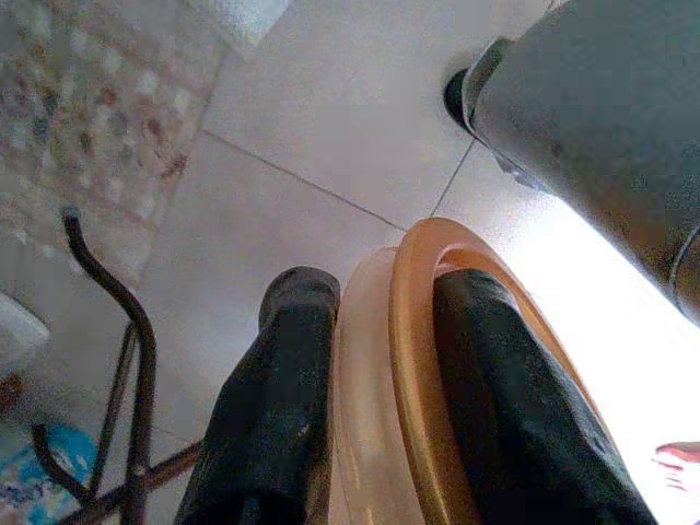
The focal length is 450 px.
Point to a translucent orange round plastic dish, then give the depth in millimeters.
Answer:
(420, 327), 79 millimeters

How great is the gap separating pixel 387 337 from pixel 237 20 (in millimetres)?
571

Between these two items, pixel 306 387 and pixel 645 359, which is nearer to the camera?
pixel 306 387

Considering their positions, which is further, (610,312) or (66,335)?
(66,335)

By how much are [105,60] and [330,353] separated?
0.660 meters

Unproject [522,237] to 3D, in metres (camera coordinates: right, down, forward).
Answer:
(0.230, -0.032, 0.609)

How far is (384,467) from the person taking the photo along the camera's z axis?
6.7 cm

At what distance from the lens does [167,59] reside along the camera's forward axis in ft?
1.863

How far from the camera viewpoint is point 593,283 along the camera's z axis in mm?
620

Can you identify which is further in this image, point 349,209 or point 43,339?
point 43,339

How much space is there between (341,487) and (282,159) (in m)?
0.573

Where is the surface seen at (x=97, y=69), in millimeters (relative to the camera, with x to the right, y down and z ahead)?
(-337, -252, 582)

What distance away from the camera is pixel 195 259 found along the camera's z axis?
68.3 cm

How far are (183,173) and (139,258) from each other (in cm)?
16.5

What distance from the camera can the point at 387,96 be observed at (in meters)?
0.563

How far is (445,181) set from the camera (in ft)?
1.948

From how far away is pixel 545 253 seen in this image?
2.009 ft

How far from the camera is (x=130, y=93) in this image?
1.937 feet
